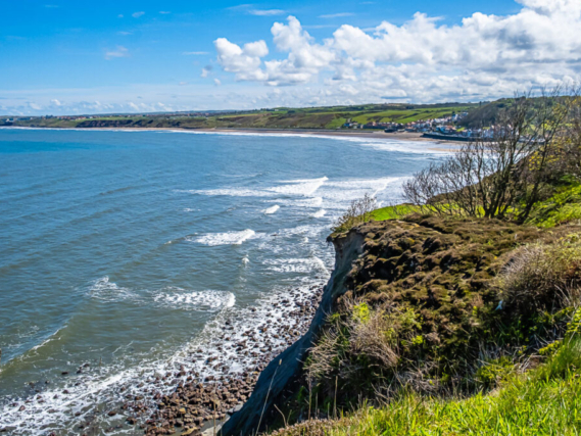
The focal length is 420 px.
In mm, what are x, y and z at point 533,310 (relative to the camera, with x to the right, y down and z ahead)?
(4419, 1691, 7735)

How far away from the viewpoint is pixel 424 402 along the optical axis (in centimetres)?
529

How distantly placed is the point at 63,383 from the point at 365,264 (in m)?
14.1

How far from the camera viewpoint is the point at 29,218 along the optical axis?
41.7 meters

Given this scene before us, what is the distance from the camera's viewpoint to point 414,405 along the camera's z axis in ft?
16.0

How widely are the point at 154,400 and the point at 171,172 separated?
6443cm

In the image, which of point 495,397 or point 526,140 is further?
point 526,140

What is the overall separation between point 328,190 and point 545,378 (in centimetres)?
5650

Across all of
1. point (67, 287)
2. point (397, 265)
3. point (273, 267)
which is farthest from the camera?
point (273, 267)

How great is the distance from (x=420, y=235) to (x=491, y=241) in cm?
251

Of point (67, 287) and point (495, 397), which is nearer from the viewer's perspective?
point (495, 397)

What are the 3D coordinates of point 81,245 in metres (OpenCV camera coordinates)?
(-17.24, 2.27, 34.77)

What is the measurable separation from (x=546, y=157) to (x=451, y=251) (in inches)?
577

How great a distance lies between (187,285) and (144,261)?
561 centimetres

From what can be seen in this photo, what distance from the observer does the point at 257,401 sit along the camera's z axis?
12.8 metres

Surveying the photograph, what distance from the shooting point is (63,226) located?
3974 cm

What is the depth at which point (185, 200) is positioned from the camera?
174ft

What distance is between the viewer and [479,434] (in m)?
4.01

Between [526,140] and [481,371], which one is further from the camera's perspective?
[526,140]

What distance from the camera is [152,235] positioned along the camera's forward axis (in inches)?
1505

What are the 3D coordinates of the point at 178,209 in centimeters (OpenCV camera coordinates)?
(-1274, -92, 4792)

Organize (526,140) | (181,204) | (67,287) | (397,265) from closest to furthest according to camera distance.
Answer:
(397,265)
(526,140)
(67,287)
(181,204)

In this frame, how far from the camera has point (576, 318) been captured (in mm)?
6818
